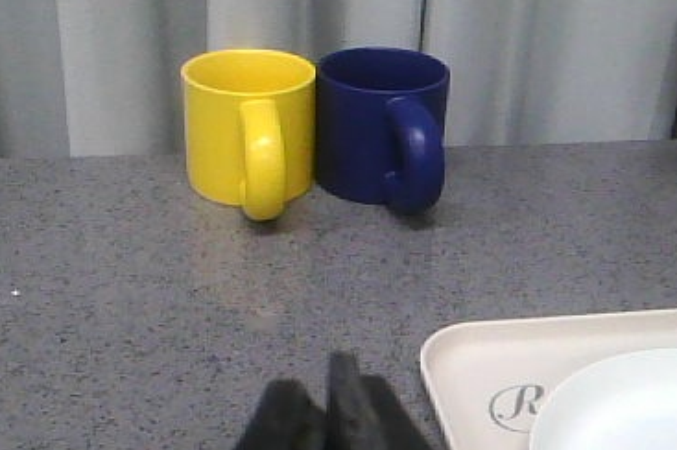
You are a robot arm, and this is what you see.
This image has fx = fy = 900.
Question: Asked which side of the yellow mug located at column 249, row 96 the blue mug located at column 380, row 96 is on, which answer would be a lie, left or right?
Answer: Left.

Question: If the blue mug located at column 380, row 96 and the yellow mug located at column 249, row 96 exchange spots in this image, where does the yellow mug located at column 249, row 96 sit relative to the blue mug located at column 380, row 96, right or left?
Answer: Right.

